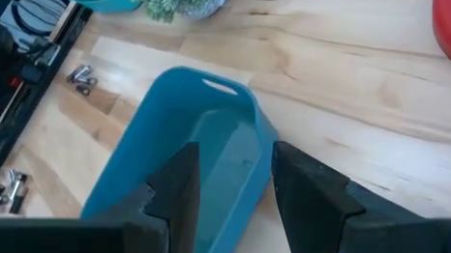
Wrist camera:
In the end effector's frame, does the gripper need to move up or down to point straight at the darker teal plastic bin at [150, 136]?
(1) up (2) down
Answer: 2
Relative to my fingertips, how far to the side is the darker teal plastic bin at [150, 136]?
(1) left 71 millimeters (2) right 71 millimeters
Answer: 1
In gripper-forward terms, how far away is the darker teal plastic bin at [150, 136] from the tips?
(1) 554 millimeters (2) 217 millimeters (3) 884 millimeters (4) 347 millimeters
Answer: 2
